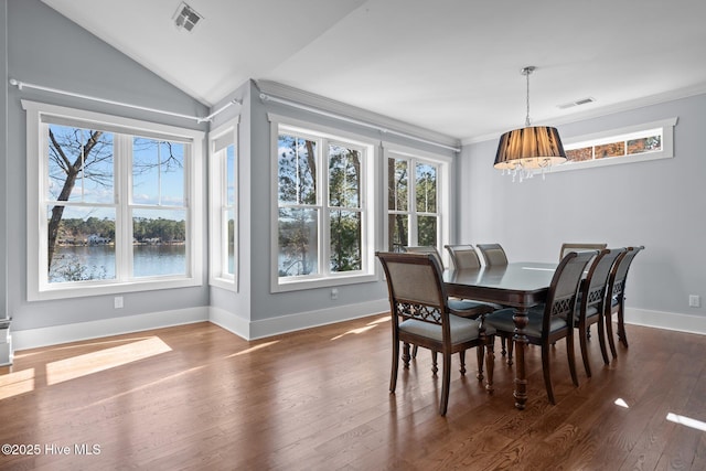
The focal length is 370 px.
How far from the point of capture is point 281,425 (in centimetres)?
208

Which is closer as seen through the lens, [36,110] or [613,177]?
[36,110]

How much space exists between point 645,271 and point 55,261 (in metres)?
6.34

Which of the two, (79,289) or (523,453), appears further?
(79,289)

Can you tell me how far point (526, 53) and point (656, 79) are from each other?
5.50ft

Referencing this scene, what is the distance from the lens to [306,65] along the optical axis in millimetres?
3488

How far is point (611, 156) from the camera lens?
15.2 feet

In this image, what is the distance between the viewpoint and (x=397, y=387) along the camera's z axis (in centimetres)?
258

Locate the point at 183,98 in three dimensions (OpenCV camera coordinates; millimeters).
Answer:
(-1966, -1588, 4344)

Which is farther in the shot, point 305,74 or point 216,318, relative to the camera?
point 216,318

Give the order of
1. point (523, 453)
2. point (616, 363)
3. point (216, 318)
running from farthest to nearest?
point (216, 318) > point (616, 363) > point (523, 453)

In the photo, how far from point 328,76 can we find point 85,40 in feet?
8.08

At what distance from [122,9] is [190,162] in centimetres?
163

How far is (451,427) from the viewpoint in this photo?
2.05 meters

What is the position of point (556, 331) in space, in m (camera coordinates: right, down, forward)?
(1.34, 0.63, 2.46)

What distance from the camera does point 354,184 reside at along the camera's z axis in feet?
16.1

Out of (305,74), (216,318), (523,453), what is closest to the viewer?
(523,453)

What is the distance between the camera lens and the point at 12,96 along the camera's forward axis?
336 cm

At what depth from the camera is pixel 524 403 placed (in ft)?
7.42

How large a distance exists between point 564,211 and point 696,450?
361 centimetres

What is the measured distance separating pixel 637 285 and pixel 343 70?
4.12 meters

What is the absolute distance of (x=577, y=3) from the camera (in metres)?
2.56

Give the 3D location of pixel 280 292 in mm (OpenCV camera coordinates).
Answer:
(-771, 612, 3990)
